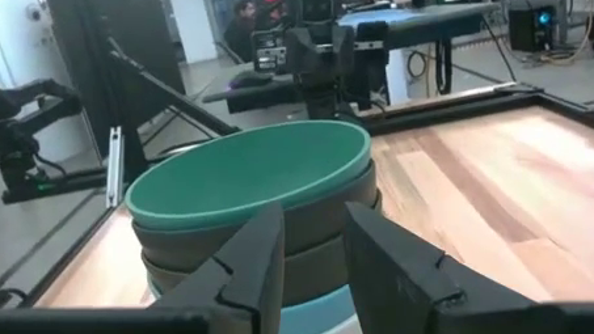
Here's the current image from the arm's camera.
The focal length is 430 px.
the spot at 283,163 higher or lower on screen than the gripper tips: higher
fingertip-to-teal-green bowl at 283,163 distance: 21.0 cm
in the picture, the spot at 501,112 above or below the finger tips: above
